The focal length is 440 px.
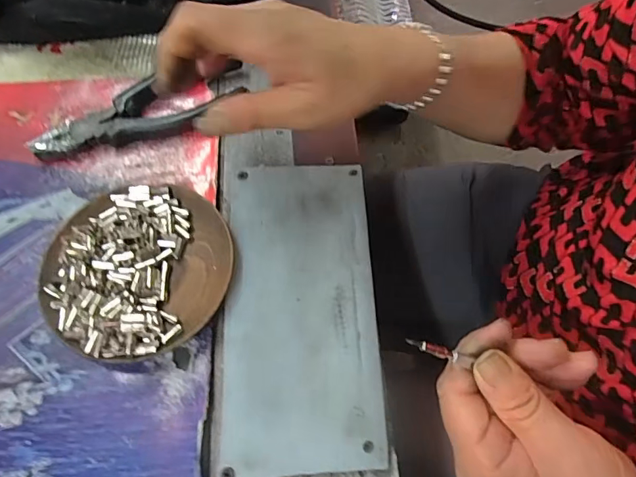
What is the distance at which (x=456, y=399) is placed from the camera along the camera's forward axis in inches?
8.29

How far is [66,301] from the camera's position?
0.262m

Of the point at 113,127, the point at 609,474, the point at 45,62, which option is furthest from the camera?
the point at 45,62

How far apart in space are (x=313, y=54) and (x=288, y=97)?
0.026 m

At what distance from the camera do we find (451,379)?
214mm

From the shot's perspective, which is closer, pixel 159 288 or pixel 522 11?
pixel 159 288

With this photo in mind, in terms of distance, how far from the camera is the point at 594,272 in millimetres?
268

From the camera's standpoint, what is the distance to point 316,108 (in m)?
0.242

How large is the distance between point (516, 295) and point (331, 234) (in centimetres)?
16.8

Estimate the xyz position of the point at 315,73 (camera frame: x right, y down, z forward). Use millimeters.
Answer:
(-2, -87, 232)

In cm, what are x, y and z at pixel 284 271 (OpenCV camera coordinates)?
(-2.2, 2.1, 28.7)

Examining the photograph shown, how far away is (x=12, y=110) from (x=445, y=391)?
0.372 meters

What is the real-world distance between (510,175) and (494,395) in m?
0.284

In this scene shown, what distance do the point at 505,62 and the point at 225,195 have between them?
0.222 metres

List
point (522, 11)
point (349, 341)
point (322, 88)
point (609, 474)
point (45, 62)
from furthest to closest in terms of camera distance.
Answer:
point (522, 11)
point (45, 62)
point (349, 341)
point (322, 88)
point (609, 474)

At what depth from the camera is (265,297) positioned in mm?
279

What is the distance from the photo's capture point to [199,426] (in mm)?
249

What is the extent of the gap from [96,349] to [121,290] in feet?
0.120

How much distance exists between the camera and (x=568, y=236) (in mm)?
328

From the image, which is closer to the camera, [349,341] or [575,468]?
[575,468]

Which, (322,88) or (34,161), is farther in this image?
(34,161)

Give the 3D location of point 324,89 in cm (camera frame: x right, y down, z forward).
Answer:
(0.4, -8.0, 23.7)

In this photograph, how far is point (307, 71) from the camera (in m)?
0.232
